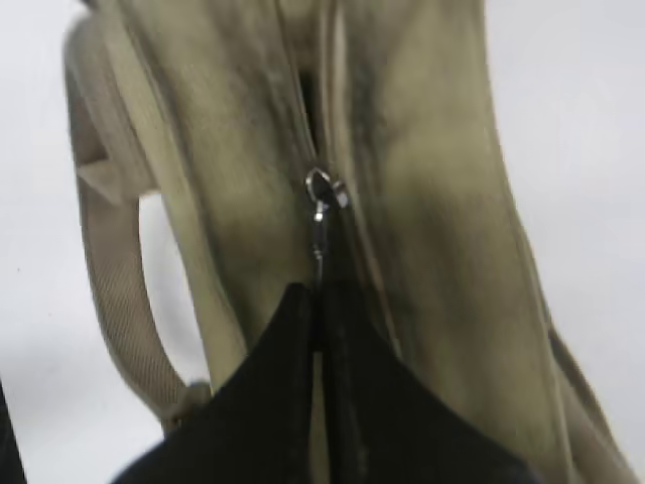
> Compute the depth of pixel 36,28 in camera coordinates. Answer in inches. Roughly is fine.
around 12in
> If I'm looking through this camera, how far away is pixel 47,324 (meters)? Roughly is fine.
around 0.28m
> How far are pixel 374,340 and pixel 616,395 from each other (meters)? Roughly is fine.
around 0.30m
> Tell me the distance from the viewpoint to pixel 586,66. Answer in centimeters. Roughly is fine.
around 32cm
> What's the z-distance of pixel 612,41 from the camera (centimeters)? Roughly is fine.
around 33cm
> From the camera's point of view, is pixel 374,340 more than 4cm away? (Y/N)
Y
